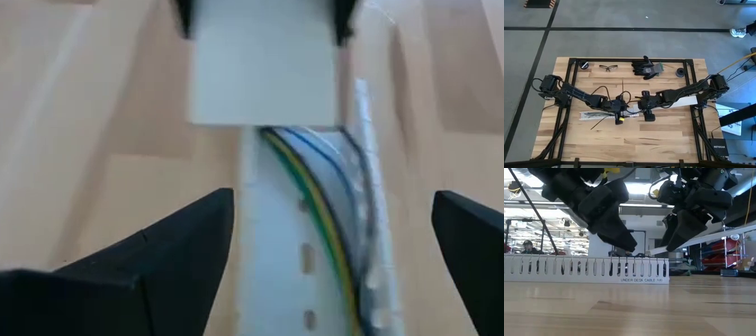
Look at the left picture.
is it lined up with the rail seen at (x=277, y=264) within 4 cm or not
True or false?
false
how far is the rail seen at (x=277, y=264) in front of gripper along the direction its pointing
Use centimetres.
around 5 cm
